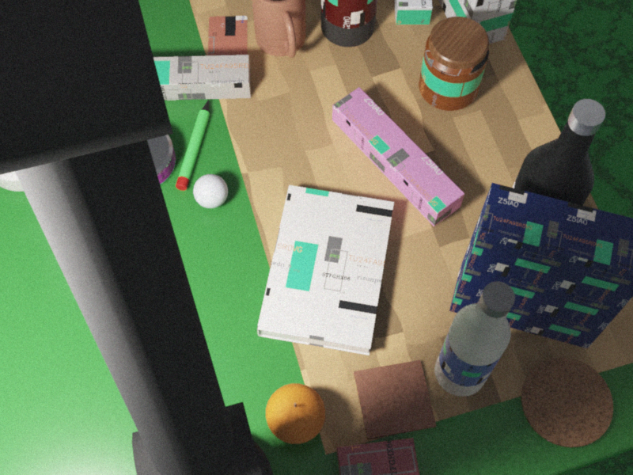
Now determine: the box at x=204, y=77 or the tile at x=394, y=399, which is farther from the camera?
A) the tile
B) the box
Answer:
B
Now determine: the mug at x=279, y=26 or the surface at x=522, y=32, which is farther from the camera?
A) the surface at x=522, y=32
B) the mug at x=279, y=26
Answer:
A
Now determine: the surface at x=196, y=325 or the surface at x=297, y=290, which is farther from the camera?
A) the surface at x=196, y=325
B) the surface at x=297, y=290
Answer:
B
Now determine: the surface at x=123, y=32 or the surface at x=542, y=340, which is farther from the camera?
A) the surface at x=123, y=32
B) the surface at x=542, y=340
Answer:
B
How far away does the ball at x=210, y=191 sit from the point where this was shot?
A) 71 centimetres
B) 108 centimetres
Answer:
B
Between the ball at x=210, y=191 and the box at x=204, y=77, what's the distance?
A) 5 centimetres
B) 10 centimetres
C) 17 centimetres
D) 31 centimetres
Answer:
C
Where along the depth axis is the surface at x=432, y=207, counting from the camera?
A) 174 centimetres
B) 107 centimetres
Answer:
B
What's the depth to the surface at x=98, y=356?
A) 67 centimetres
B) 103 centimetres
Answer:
B
